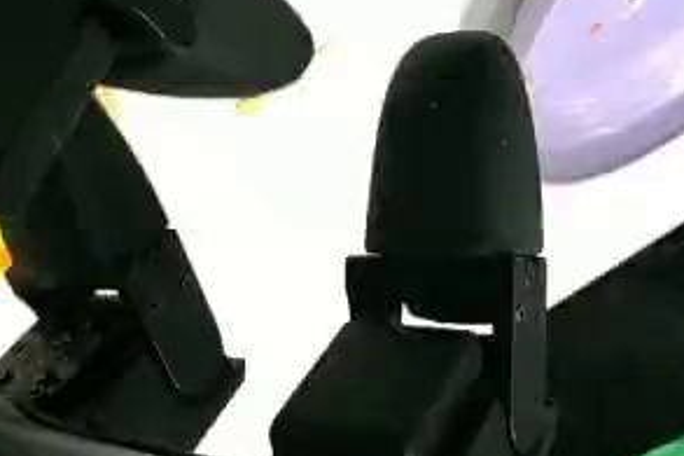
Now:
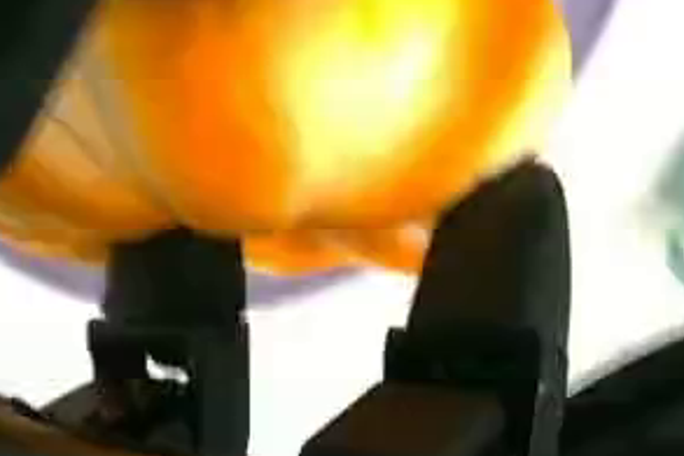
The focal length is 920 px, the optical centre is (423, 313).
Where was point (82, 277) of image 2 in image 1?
hidden
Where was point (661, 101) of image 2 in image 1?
out of view
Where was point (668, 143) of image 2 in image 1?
out of view
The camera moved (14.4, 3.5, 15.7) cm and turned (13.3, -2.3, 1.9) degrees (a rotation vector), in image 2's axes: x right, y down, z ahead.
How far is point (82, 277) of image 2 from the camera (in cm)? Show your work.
Same point in image 1: hidden, so can't triangulate
Estimated depth ≈ 24.0 cm
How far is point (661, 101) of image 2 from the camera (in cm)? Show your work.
Same point in image 1: out of view, so can't triangulate
Estimated depth ≈ 37.0 cm
